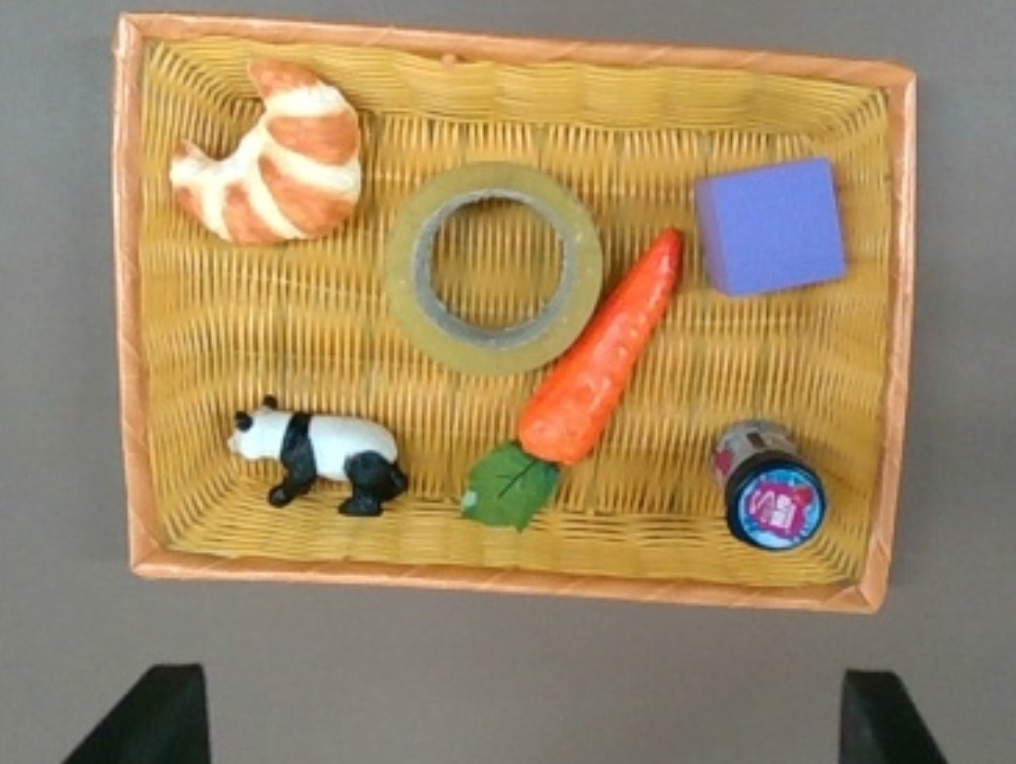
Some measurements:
Answer with the object that is smaller in real life, the basket located at (229, 329) or the tape.
The tape
I'm trying to figure out the layout here. Is the basket located at (229, 329) on the left or the right of the tape in the photo?
Left
